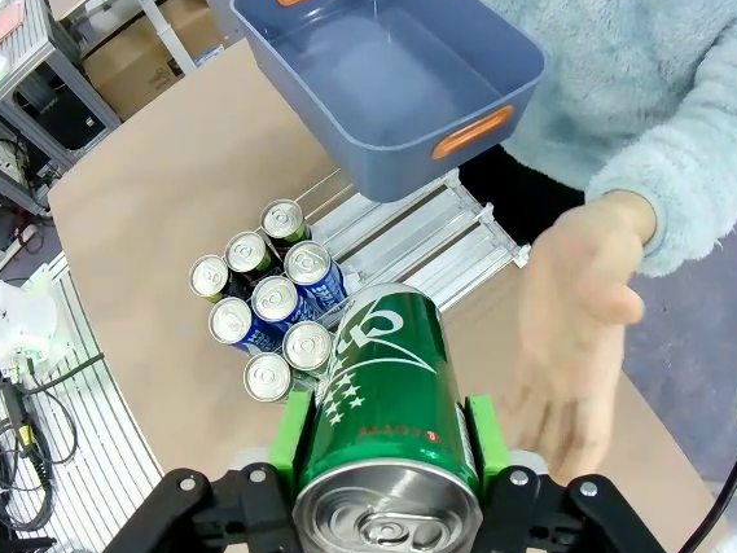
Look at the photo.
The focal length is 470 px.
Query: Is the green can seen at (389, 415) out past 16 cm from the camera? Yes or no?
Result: no
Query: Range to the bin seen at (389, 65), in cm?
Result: approximately 45.9 cm
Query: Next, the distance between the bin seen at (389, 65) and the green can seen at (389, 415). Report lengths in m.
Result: approximately 0.433 m
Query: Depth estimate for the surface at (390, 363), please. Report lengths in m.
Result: approximately 0.135 m
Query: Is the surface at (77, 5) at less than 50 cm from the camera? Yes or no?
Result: no
